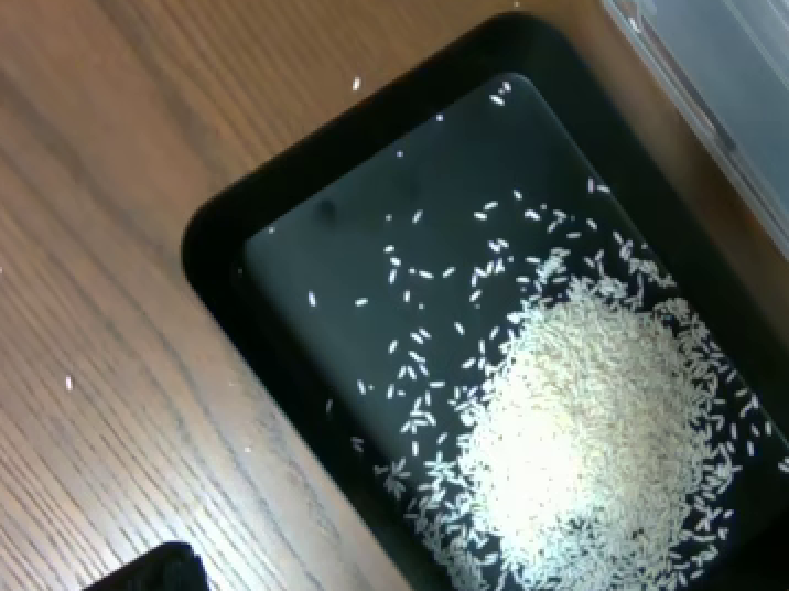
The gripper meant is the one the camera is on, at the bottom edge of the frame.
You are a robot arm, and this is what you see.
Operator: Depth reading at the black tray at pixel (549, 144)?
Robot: Roughly 13.3 in
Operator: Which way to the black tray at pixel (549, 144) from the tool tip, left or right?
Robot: Right
